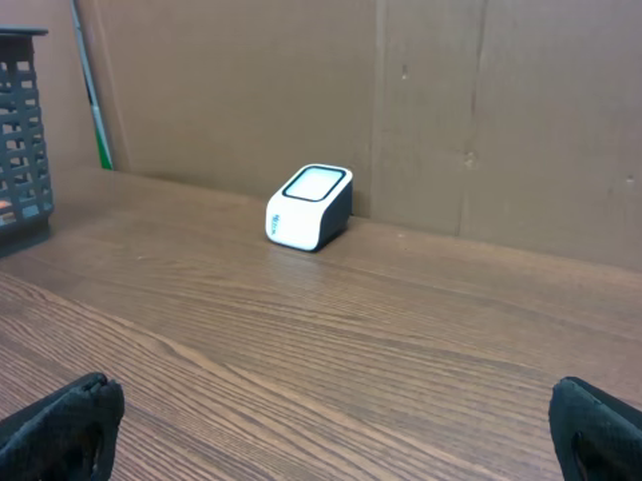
Prompt: Can you tell how far the spot at (264, 293) is from the camera, in mm? Number only.
Response: 502

Prompt: What's the camera-distance offset of the spot at (26, 338) beyond the spot at (54, 385), in mm? Number only.
Response: 60

Prompt: What's the camera's distance to the spot at (169, 261), in mm? Number only.
Response: 583

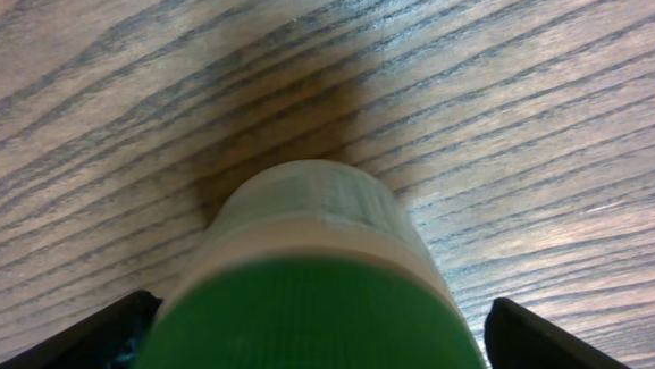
Prompt: Can you tell how far the spot at (582, 192) is from the camera, in mm? Number only.
Response: 123

Prompt: What's the camera's distance to the spot at (67, 97), in mm? Number only.
Response: 110

